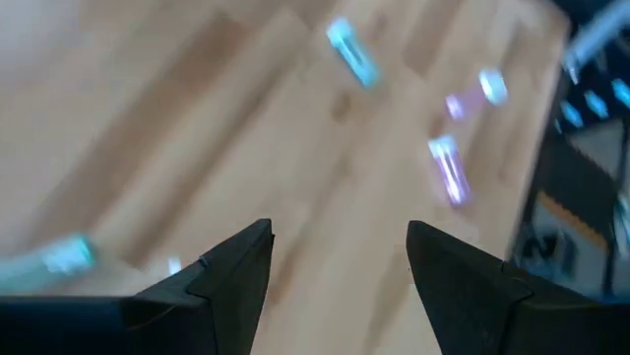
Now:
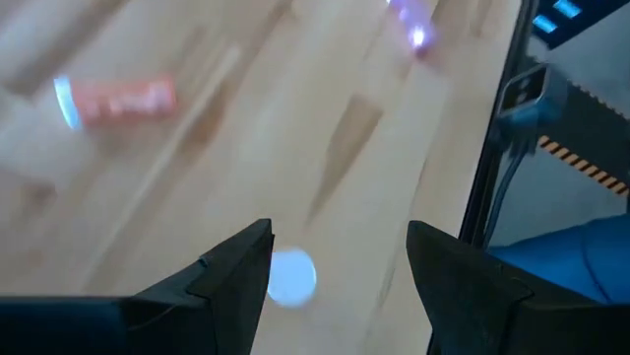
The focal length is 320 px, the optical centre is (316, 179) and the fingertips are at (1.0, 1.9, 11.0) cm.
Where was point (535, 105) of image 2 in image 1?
[549, 265]
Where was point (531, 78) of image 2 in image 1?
[546, 242]
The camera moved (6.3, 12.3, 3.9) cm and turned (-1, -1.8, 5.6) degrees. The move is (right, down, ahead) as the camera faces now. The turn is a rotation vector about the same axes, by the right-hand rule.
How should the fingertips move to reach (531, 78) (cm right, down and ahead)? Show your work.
Match in image 1: (546, 242)
Lens distortion: small
Corrected for the turn = (546, 242) rotated by (1, 1.8, -5.6) degrees = (566, 214)
Parallax in y = 214 - 78 = 136 px
Pixels from centre = 214 - 179 = 35 px
Depth = (focal length × move down - pixels from centre × move ahead) / parallax = (320 × 12.3 - 35 × 3.9) / 136 = (3936 - 136.5) / 136 = 3799.5 / 136 = 27.9 cm
Right of the camera ≈ 18.9 cm
Down from the camera ≈ -9.0 cm
Offset = (right, down, depth) - fingertips = (18.9, -9.0, 27.9) - (1.0, 1.9, 11.0) = (17.9, -10.9, 16.9) cm
Would closing now pinch that exact spot? no
